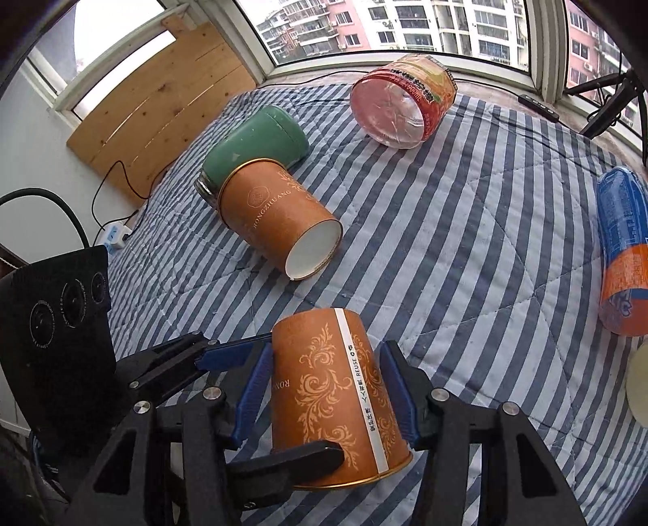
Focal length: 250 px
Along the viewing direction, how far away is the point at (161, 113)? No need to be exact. approx. 38cm
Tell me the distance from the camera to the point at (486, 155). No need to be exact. approx. 18cm
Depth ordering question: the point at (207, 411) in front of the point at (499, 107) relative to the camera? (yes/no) yes
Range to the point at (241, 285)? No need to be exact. approx. 21cm
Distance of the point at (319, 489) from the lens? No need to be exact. approx. 7cm
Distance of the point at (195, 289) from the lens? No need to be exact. approx. 24cm
